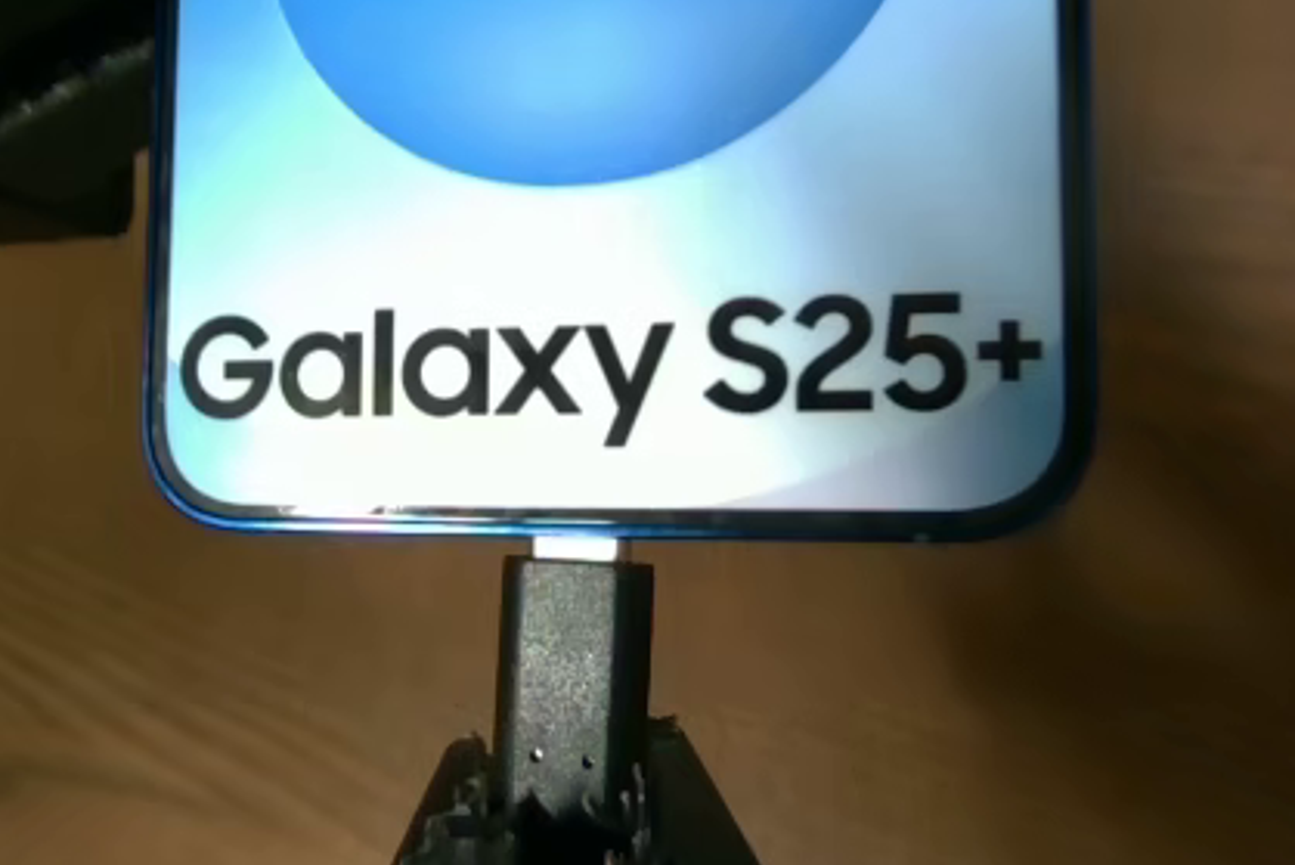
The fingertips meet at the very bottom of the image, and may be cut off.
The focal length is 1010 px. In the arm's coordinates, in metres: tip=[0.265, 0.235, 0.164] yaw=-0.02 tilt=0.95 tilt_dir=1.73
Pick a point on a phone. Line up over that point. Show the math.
Phone: at (624, 255)
Spot straight below the gripper: (540, 834)
Gap right in the picture: about 0.016 m
Gap up in the picture: about 0.035 m
Picture right, in the arm's axes = (cos(yaw), sin(yaw)) = (cos(-0.02), sin(-0.02)) = (1.000, -0.020)
Picture up, in the arm's axes = (-sin(yaw), cos(yaw)) = (0.020, 1.000)
Move = gap right * picture right + gap up * picture up = 0.016 * (1.000, -0.020) + 0.035 * (0.020, 1.000) = (0.017, 0.035) m
Goal = tip + move = (0.265, 0.235) + (0.017, 0.035) = (0.282, 0.270) m
Length of the move = sqrt(0.017^2 + 0.035^2) = 0.039 m
Lined up already (within 0.02 m)? 0.039 >= 0.02, so no
